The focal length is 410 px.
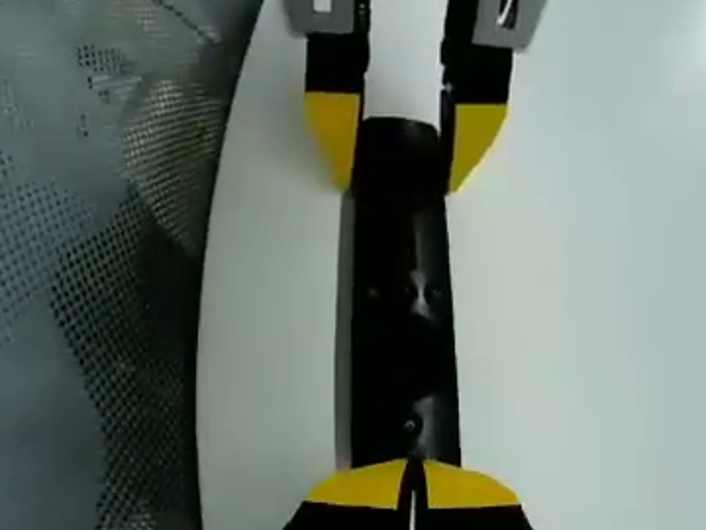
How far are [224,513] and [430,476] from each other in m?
0.085

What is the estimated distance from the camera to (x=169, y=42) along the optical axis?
7.43 inches

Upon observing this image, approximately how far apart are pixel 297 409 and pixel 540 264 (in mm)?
120

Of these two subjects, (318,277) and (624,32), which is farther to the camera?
(624,32)

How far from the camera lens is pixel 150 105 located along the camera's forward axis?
178 millimetres

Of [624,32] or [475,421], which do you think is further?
[624,32]

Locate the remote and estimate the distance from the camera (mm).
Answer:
(403, 307), 152 mm

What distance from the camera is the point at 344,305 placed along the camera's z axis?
0.532ft

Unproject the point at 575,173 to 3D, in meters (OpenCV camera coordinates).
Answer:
(0.117, -0.049, 0.193)

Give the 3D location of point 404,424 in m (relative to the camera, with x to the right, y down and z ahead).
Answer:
(0.017, 0.055, 0.134)

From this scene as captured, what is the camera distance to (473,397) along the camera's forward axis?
0.149 meters

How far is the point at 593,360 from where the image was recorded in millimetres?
155

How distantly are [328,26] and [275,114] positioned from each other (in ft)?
0.243

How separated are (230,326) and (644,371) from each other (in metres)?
0.182

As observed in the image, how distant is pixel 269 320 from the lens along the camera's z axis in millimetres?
159

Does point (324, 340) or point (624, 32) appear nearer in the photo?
point (324, 340)

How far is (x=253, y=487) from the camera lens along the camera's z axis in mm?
133

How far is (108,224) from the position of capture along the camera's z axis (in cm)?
15.3

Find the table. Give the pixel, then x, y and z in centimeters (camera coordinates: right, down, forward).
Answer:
[681, 248], at (18.1, -0.9, 17.8)
